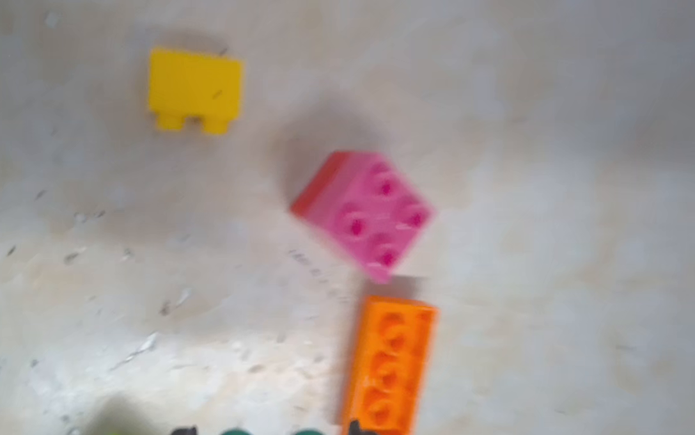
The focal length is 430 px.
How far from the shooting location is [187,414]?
6.56 inches

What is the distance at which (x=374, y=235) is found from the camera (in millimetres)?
151

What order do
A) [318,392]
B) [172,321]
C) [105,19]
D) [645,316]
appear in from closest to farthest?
1. [105,19]
2. [172,321]
3. [318,392]
4. [645,316]

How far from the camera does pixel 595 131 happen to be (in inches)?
9.43

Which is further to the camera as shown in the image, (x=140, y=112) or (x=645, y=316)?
(x=645, y=316)

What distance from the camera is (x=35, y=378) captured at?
0.14m

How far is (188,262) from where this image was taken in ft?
0.52

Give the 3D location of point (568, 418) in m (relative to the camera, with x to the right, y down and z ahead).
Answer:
(0.114, 0.100, 0.264)

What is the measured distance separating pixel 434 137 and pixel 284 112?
70 mm

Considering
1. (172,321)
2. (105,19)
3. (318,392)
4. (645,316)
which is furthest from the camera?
(645,316)

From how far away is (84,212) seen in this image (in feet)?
0.45

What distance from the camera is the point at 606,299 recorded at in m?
0.26

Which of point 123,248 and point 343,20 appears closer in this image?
point 123,248

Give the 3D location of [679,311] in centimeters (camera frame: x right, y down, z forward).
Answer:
(18.3, 4.8, 29.0)

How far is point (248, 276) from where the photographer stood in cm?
17.0

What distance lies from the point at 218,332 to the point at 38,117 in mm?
100

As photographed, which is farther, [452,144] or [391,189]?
[452,144]

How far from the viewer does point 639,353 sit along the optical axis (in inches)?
11.06

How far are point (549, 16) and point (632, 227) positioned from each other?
0.12 metres

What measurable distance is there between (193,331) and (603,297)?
8.48 inches

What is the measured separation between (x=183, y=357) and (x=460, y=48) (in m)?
0.17

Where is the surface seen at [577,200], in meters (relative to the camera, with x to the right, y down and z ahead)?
(0.110, -0.009, 0.241)

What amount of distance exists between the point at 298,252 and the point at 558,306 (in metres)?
0.14
